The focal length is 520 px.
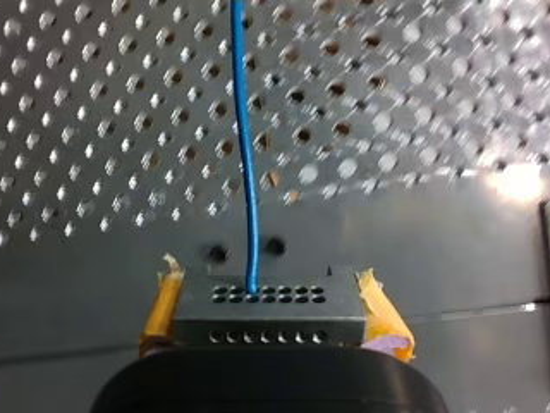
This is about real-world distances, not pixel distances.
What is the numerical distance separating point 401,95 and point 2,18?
0.685ft

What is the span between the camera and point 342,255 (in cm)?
26.3

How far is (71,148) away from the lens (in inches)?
10.68

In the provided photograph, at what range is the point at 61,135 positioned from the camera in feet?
0.89

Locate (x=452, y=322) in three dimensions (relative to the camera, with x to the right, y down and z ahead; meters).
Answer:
(0.089, 0.058, 0.261)

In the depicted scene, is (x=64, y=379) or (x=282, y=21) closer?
(x=282, y=21)

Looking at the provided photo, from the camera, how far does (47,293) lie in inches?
10.96

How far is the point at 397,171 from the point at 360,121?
0.03 meters

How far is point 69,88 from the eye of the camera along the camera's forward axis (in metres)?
0.27

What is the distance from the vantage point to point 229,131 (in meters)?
0.26

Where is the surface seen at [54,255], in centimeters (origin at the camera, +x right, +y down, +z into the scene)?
(-11.9, 2.6, 27.6)

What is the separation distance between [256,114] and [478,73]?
4.22 inches

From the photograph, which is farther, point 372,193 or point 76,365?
point 76,365

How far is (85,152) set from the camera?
0.27 meters

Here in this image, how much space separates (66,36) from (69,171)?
2.71 inches

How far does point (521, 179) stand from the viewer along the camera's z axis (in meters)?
0.25
